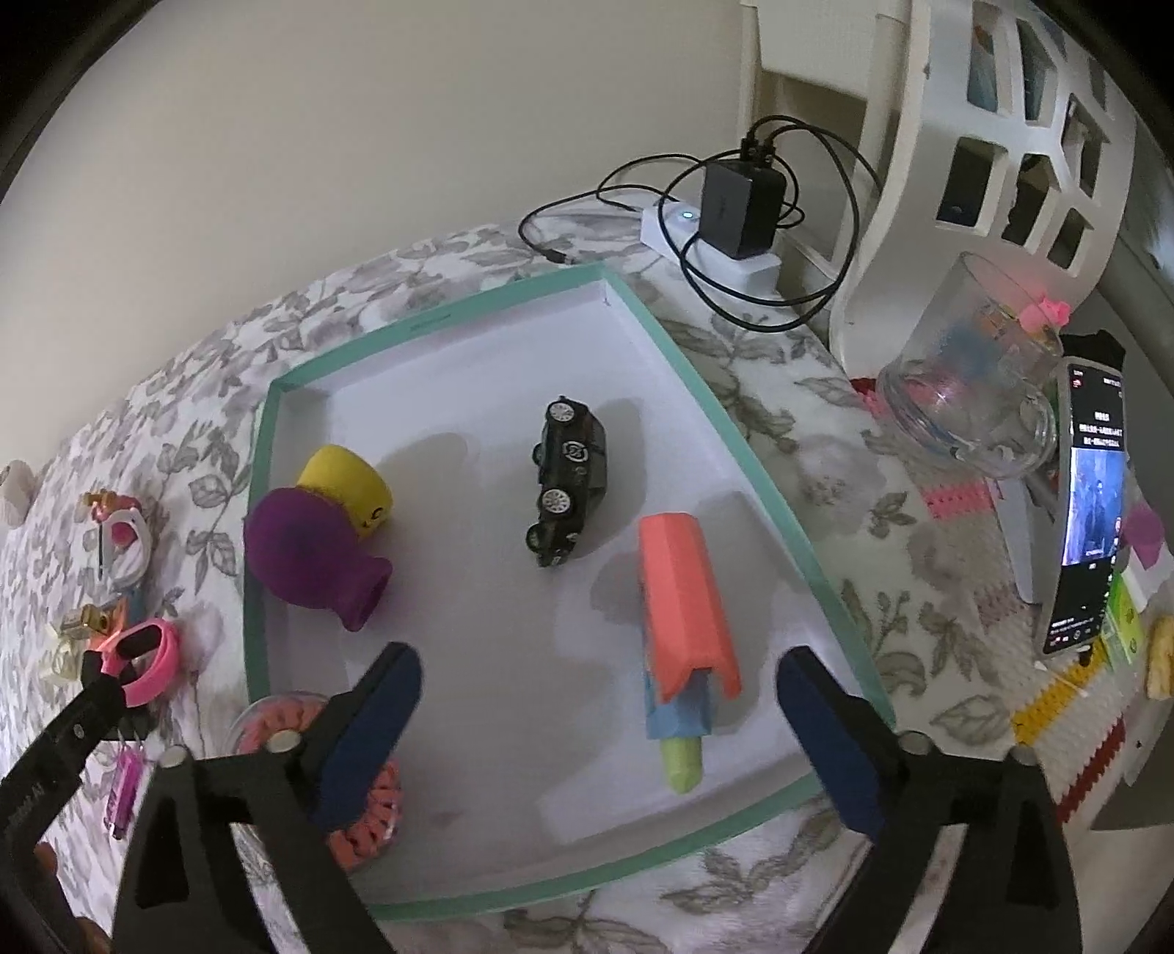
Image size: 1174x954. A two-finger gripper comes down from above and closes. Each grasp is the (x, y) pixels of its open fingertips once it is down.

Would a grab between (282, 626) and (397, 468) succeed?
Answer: Yes

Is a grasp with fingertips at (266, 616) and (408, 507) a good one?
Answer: Yes

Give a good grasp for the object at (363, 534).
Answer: [[263, 610], [407, 476]]

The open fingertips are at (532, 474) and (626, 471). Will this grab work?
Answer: Yes

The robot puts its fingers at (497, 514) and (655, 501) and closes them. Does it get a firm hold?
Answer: Yes

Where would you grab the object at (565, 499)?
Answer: [[518, 495], [632, 494]]

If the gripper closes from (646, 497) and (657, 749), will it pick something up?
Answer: Yes

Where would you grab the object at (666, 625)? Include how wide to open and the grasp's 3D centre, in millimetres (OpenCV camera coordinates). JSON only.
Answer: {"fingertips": [[610, 619], [739, 608]], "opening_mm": 43, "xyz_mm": [26, 32, 143]}

